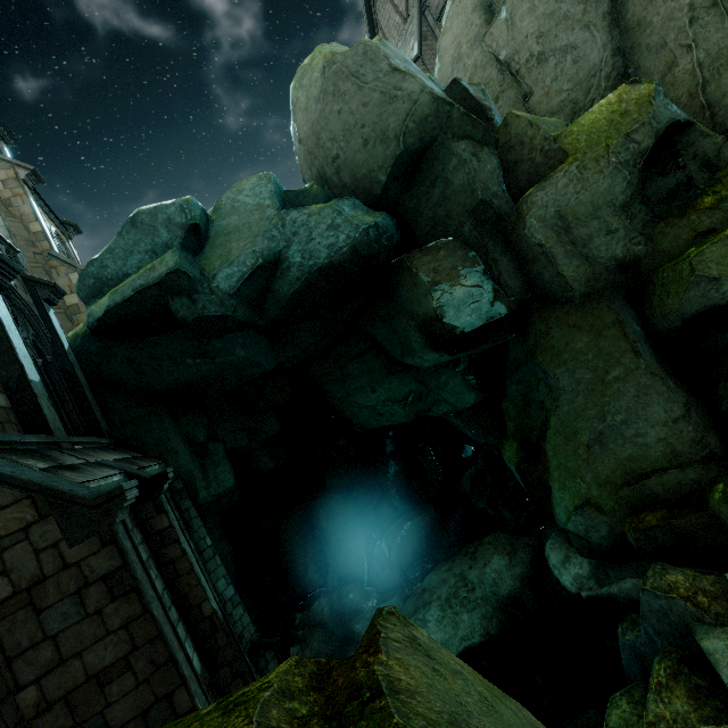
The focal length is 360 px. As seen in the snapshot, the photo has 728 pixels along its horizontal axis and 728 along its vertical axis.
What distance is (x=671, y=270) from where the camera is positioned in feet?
24.7

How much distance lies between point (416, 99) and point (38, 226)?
1583 centimetres

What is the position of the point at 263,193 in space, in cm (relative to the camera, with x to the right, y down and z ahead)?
(-283, -479, 1024)

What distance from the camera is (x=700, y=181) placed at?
8.30 metres

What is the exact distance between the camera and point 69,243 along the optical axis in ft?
61.4

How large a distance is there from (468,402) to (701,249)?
7.06 m

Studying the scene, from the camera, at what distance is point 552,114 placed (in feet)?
38.2

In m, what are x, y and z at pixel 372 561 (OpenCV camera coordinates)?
(0.53, 12.19, 22.48)

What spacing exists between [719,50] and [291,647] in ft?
84.9

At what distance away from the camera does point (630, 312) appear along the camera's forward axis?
27.3ft

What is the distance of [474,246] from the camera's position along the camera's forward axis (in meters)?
9.41

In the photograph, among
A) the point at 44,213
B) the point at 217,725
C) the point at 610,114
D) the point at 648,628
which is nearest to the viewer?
the point at 217,725

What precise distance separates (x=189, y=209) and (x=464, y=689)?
1055 cm

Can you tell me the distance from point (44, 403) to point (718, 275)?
43.8ft

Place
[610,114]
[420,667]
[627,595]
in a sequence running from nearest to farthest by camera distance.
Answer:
[420,667], [627,595], [610,114]

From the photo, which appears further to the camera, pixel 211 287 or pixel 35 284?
pixel 35 284

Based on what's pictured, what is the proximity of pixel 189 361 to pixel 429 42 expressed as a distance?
2753 cm

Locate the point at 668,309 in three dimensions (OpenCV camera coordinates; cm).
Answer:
(622, -110, 744)

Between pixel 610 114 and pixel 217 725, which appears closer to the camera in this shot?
pixel 217 725

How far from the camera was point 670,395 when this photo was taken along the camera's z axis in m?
7.42

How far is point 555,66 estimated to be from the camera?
36.7ft

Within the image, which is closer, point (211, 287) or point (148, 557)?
point (148, 557)

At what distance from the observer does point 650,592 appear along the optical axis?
6.37 meters
